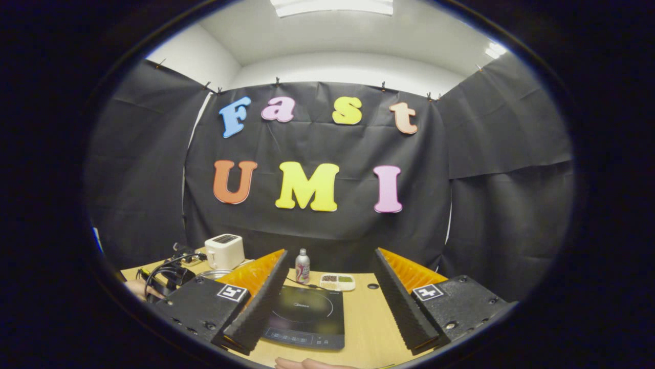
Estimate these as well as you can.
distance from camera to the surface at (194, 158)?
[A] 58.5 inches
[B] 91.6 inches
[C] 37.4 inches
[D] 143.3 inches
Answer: C
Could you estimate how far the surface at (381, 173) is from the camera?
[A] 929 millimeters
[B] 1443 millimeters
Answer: A
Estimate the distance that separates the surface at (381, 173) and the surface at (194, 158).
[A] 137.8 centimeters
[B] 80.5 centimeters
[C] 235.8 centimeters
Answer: A
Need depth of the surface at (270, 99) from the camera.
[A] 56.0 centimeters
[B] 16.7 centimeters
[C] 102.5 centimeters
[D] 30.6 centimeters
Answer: C
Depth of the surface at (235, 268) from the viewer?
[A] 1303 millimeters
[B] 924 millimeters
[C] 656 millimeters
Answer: C
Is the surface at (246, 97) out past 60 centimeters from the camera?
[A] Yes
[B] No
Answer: A
